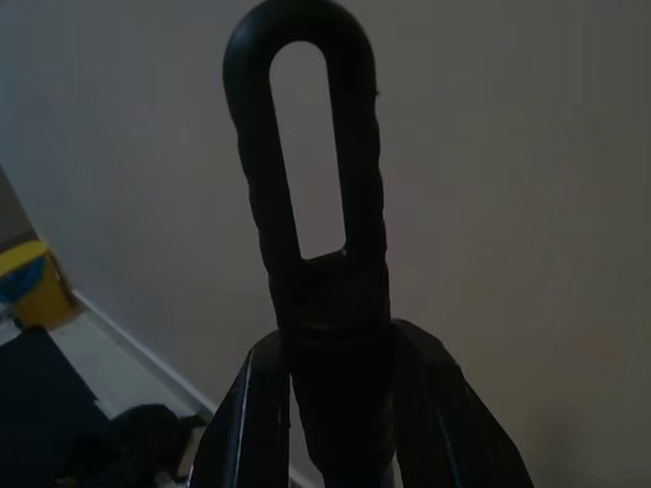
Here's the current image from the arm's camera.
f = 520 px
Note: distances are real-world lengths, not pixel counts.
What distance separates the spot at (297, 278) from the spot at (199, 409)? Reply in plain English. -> They're about 79 cm apart.
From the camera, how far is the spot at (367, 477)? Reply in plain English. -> The spot at (367, 477) sits about 11 cm away.
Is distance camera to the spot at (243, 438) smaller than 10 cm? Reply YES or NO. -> YES
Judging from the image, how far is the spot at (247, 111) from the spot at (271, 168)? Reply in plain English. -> Best guess: 1 cm.
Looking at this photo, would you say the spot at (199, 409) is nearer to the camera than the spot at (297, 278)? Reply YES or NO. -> NO
